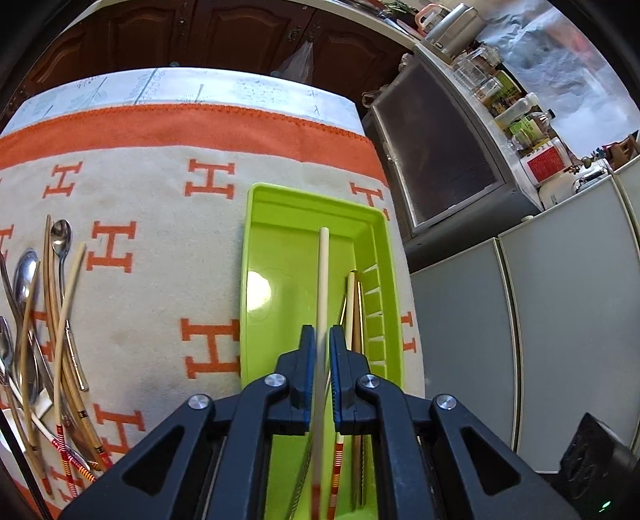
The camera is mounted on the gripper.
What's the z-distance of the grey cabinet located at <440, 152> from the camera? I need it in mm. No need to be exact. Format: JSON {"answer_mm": 542}
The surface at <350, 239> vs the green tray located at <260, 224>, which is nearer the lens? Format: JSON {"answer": "green tray located at <260, 224>"}
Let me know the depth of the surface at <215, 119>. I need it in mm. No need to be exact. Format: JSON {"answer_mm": 219}
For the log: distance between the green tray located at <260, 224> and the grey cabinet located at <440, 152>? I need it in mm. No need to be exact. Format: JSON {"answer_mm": 575}
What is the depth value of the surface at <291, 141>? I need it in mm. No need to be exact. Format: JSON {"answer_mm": 251}
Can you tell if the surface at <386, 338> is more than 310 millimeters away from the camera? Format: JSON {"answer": false}
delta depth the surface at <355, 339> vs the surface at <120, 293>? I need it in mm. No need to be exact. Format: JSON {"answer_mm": 60}
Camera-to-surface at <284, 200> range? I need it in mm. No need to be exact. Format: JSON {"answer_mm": 181}
